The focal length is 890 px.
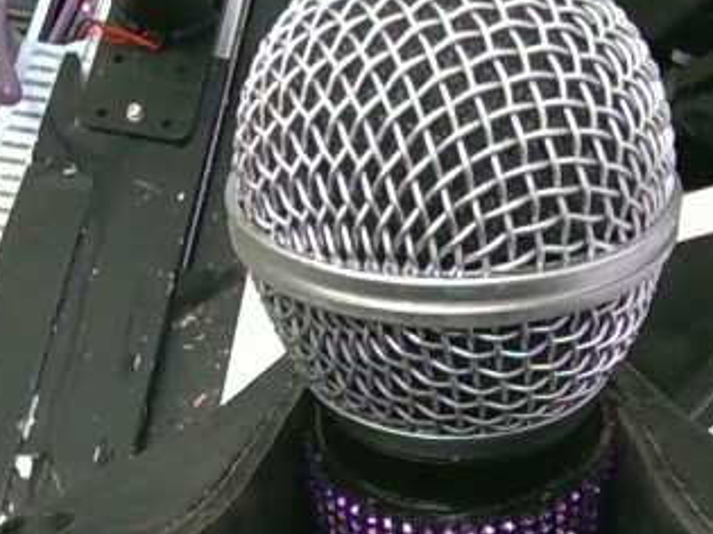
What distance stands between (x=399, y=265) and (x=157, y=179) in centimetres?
50.2

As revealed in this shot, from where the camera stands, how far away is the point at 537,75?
0.275 feet

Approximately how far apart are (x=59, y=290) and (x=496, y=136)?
0.490m

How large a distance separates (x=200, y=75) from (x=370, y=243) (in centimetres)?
52.5

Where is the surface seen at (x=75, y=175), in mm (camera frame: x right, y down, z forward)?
(-167, -56, 562)

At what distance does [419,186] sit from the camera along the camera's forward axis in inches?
3.23

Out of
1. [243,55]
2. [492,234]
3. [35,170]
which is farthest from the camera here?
[243,55]

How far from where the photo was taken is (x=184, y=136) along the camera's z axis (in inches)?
22.48

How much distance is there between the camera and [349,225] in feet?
0.278

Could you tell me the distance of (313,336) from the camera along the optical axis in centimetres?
9.4

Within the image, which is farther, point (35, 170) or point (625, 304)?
point (35, 170)

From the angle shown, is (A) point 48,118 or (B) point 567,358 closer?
(B) point 567,358

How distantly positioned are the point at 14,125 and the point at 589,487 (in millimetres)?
552

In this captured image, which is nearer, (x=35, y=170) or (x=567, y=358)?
(x=567, y=358)

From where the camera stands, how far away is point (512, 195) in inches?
3.21

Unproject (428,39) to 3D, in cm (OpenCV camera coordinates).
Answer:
(0.7, -2.2, 8.5)

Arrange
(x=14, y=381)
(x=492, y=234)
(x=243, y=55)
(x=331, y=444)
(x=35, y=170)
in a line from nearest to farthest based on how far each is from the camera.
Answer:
(x=492, y=234), (x=331, y=444), (x=14, y=381), (x=35, y=170), (x=243, y=55)

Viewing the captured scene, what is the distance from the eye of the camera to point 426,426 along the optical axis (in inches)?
3.72

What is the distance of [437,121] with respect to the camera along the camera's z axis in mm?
82

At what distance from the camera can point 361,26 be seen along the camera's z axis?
0.088 metres

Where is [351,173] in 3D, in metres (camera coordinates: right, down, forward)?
(0.000, -0.009, 0.084)

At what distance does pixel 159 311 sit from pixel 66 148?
120 mm

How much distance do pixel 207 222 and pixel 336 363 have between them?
483 mm
